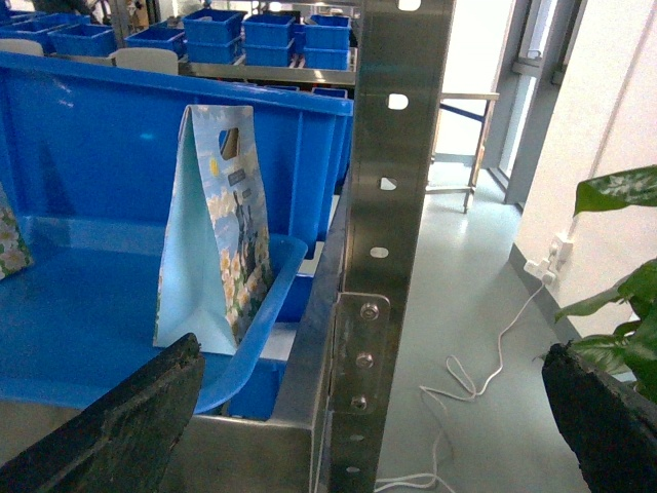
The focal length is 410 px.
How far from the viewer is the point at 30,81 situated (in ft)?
1.268

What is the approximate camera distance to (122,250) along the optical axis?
426 millimetres

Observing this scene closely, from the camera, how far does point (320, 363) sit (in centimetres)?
24.0

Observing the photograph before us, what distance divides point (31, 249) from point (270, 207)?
0.245m

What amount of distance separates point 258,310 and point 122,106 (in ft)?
0.830

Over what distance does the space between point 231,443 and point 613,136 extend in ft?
4.711

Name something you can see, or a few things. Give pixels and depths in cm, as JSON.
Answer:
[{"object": "steel post", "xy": [385, 205], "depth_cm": 26.8}]

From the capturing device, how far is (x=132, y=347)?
286 mm

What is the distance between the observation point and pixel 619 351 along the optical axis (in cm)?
87.6

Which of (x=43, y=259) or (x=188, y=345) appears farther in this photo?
(x=43, y=259)

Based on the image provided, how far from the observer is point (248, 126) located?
12.51 inches

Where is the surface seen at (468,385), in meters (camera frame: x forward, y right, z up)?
(1.347, 0.436, -0.423)

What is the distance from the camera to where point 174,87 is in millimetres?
375

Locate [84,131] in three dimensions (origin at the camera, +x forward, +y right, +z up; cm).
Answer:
(40.3, -24.6, 12.3)

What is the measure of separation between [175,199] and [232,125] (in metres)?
0.083

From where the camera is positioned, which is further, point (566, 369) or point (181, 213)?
point (181, 213)

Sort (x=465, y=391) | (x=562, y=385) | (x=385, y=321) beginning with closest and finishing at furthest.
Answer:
(x=562, y=385)
(x=385, y=321)
(x=465, y=391)

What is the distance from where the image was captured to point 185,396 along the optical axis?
9.2cm
